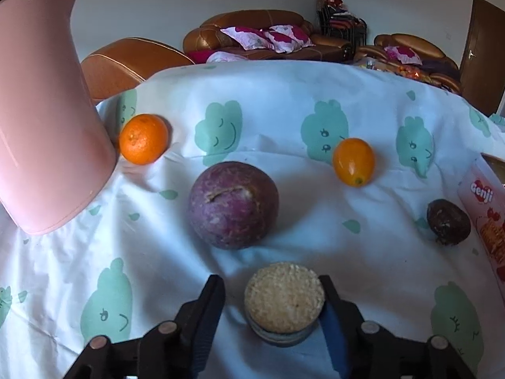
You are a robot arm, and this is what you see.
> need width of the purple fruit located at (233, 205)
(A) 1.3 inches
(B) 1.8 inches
B
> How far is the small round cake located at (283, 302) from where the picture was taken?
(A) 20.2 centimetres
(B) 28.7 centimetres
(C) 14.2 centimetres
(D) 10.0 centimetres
D
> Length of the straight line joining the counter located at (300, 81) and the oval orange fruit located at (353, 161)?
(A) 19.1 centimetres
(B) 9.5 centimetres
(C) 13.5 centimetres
B
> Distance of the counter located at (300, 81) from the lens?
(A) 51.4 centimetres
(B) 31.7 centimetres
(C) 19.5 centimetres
C
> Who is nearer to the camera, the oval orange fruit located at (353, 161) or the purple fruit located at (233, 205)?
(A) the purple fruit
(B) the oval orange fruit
A
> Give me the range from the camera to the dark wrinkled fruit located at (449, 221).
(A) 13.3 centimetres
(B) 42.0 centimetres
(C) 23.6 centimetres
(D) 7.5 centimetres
A
